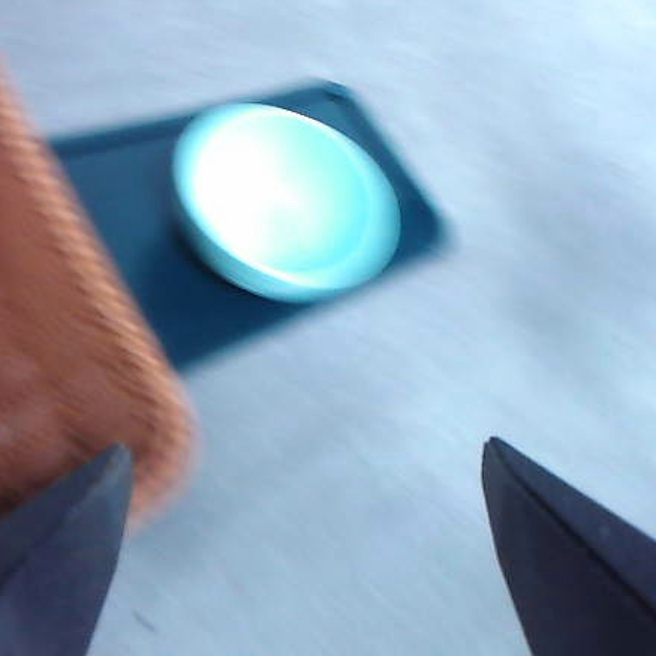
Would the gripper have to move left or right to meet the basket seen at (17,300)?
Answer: left
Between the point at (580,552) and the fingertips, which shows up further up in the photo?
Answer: the fingertips
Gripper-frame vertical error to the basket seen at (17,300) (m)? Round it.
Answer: 0.05 m down
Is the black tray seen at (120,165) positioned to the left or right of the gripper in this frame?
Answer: left
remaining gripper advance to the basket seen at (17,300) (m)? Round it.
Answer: roughly 0.21 m
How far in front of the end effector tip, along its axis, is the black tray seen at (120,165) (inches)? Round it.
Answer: roughly 12 in
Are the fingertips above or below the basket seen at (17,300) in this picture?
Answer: below
